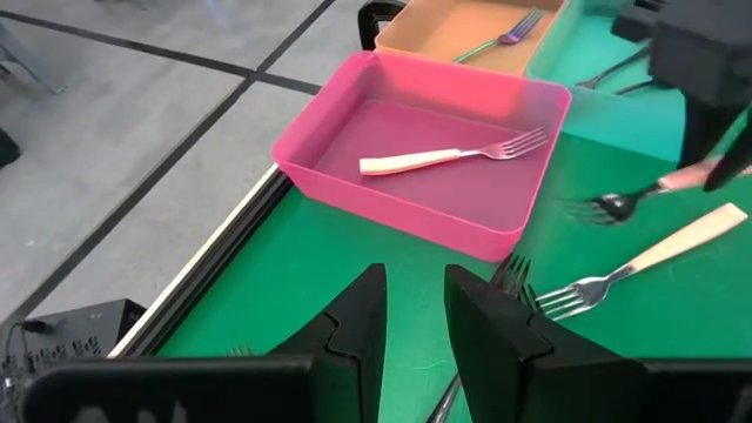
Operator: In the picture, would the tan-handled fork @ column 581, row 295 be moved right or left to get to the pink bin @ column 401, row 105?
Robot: left
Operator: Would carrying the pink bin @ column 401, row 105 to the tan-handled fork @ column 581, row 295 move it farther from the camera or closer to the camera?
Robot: closer
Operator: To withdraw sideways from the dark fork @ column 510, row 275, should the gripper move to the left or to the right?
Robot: left
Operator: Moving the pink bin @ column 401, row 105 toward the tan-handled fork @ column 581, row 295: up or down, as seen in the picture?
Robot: down
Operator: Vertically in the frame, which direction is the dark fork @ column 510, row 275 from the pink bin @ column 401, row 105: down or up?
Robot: down
